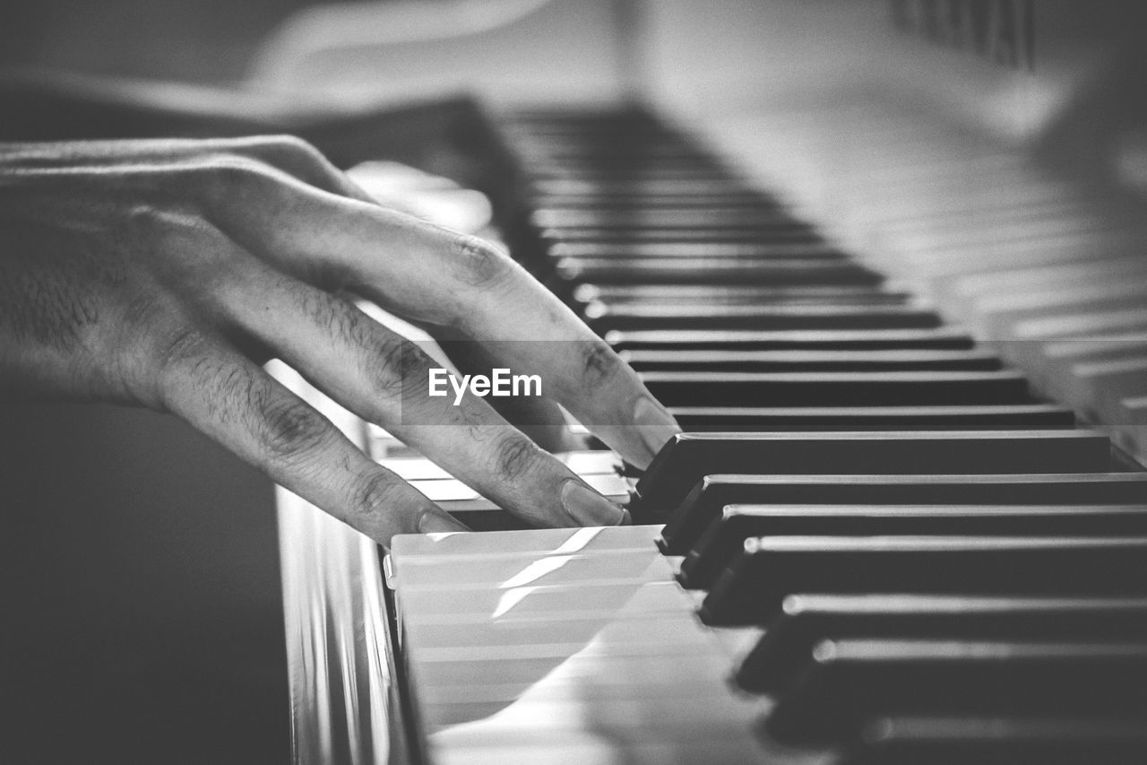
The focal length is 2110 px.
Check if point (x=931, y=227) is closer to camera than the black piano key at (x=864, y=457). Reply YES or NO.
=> NO
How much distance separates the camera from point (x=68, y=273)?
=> 47.6 centimeters
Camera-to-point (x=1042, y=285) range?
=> 47.1 centimeters
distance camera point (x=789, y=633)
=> 34.0 centimeters
